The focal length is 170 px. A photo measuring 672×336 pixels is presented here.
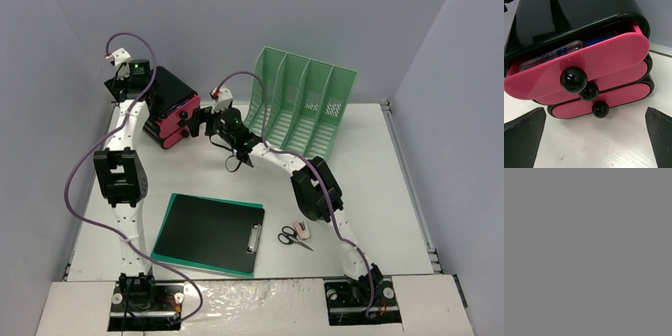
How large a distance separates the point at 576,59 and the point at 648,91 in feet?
0.521

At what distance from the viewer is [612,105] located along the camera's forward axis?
0.310m

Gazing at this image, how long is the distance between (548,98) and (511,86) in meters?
0.070

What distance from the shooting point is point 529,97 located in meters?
0.221

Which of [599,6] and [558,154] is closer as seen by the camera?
[599,6]

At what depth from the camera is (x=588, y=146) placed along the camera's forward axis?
297 millimetres

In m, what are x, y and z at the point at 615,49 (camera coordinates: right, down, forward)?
(0.029, -0.037, 0.179)

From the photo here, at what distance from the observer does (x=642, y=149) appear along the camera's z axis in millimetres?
263

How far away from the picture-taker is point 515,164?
0.319 feet

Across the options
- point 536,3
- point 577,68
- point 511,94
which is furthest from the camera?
point 536,3

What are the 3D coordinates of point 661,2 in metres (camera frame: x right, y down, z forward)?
(0.135, -0.150, 0.306)

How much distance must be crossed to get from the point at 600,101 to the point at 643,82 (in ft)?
0.249

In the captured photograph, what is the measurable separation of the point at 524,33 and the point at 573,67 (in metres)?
0.082

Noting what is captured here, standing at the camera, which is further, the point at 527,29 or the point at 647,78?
the point at 647,78

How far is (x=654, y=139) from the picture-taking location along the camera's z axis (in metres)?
0.124

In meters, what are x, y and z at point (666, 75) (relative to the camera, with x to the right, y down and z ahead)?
(0.152, -0.017, 0.324)

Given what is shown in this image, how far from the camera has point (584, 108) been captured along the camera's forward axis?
1.000ft

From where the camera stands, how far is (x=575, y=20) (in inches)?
7.64

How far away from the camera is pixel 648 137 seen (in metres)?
0.271

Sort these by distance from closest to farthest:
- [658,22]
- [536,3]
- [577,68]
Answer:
[577,68] → [536,3] → [658,22]

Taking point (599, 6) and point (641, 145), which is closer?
point (599, 6)

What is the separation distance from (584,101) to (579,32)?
0.445ft

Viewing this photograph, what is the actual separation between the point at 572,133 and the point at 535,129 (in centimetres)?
20.4
